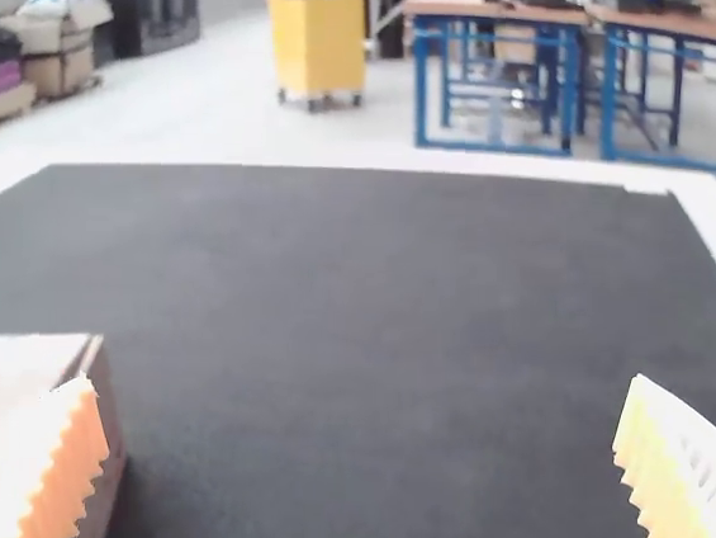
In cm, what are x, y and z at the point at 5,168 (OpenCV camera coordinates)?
(-64.9, -19.2, 112.6)

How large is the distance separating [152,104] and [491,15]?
2844 mm

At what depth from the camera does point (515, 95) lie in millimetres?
4246

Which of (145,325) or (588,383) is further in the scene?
(145,325)

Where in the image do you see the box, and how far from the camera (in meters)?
(14,382), 0.321 meters

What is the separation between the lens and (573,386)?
1.587 ft

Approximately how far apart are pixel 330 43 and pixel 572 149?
1.710 m

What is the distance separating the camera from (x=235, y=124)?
4219 millimetres

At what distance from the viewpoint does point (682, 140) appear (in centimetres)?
400.7

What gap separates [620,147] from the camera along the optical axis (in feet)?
12.247

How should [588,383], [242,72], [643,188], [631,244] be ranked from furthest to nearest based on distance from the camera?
[242,72], [643,188], [631,244], [588,383]

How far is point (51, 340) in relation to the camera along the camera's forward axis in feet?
1.208

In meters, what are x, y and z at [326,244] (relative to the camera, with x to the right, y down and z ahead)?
(-0.033, -0.026, 0.736)

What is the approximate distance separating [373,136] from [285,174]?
2942 millimetres

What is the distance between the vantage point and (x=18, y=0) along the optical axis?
5228mm

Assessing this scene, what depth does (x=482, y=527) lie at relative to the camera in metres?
0.356

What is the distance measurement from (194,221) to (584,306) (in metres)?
0.460

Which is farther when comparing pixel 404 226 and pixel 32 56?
pixel 32 56
